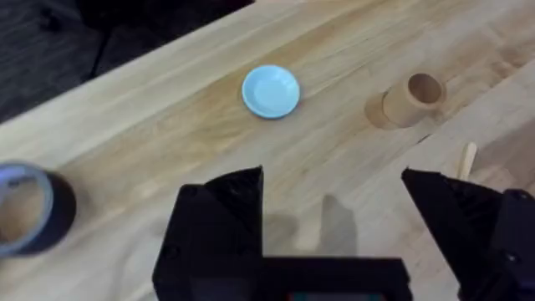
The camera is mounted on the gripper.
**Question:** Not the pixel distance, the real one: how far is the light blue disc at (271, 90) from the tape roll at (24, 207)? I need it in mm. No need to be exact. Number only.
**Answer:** 336

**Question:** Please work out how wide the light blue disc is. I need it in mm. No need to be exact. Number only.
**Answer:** 82

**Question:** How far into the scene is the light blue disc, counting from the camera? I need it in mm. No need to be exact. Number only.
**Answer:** 429

